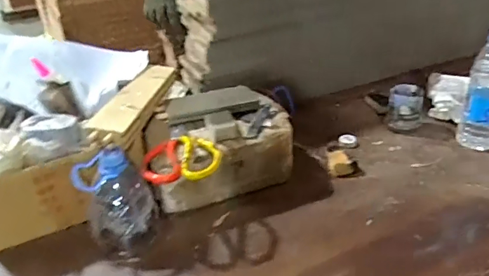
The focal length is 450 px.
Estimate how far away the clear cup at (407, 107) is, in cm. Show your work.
Edges: (405, 83), (405, 131)
True size ≈ 9.1 cm
Apparent size = 131 − 83 = 48 px
Distance = focal length × true size ÷ apparent size = 450 × 9.1 ÷ 48 = 85.3 cm
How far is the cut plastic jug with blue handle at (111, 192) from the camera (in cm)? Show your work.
Edges: (98, 153), (137, 251)
True size ≈ 14.4 cm
Apparent size = √((137 − 98)² + (251 − 153)²) = 105 px
Distance = focal length × true size ÷ apparent size = 450 × 14.4 ÷ 105 = 61.7 cm
